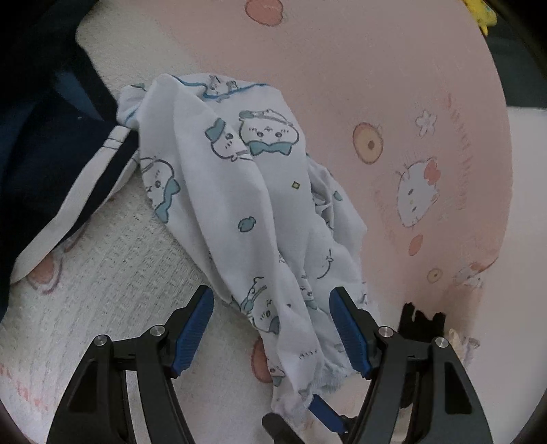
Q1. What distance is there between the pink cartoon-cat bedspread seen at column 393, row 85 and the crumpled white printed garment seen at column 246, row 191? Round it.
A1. 32 cm

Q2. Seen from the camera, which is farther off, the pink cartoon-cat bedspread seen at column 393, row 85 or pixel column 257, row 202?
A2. the pink cartoon-cat bedspread seen at column 393, row 85

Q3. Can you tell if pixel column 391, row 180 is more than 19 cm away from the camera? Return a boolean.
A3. true

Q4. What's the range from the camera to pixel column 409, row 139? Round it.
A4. 29 cm

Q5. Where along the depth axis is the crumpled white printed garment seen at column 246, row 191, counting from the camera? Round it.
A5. 11 cm

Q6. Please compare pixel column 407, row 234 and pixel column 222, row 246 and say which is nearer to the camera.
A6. pixel column 222, row 246

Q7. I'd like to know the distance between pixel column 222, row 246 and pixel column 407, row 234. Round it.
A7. 43 cm

